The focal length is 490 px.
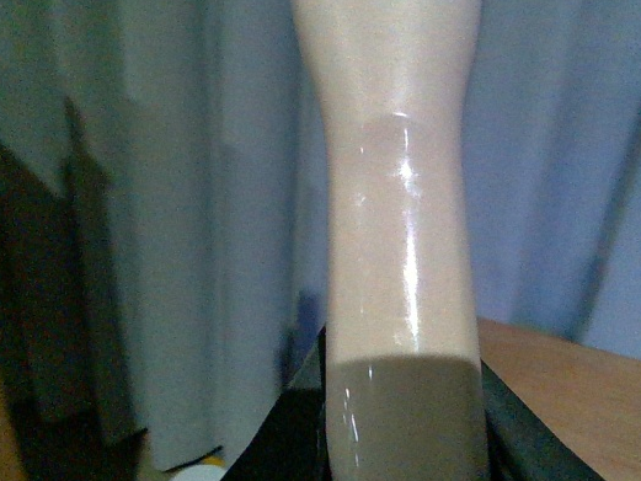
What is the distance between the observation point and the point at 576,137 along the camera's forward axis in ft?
1.76

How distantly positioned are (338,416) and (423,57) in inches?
2.30

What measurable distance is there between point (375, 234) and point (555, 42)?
526 mm

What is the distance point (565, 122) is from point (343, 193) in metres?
0.54

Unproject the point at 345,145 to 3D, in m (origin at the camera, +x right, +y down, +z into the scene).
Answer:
(0.004, -0.015, 0.080)

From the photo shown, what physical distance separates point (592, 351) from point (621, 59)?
357 millimetres

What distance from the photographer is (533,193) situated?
0.57m

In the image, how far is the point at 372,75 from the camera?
0.08 meters

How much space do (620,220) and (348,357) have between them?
582 millimetres

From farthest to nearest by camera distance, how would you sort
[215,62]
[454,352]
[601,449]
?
[215,62] → [601,449] → [454,352]

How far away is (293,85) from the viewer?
2.072 feet

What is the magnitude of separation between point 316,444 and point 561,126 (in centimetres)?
55.8

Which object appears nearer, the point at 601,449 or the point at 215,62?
the point at 601,449

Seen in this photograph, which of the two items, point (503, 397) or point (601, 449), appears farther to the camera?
point (601, 449)

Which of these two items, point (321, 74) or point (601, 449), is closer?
point (321, 74)

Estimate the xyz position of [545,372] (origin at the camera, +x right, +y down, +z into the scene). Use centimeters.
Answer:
(26.7, 15.6, 57.0)

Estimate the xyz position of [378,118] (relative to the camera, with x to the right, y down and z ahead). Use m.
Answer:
(0.009, -0.020, 0.078)

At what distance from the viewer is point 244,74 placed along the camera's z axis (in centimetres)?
60.8

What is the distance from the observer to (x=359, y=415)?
2.67 inches

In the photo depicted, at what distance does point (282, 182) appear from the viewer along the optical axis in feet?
2.21

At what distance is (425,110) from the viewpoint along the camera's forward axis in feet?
0.26

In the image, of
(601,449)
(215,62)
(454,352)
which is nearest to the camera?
(454,352)

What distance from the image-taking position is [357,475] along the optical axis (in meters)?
0.07
